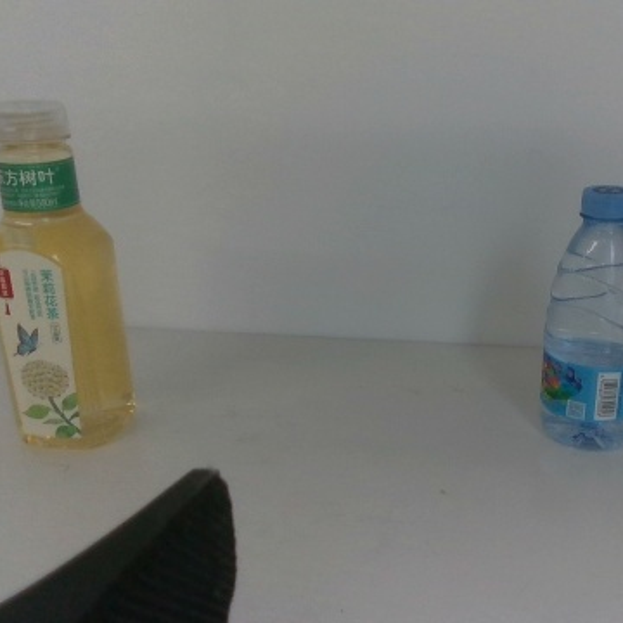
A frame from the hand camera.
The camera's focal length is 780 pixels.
the yellow tea bottle @ (51, 269) less than 250 millimetres from the end effector fingertips
Yes or no?
No
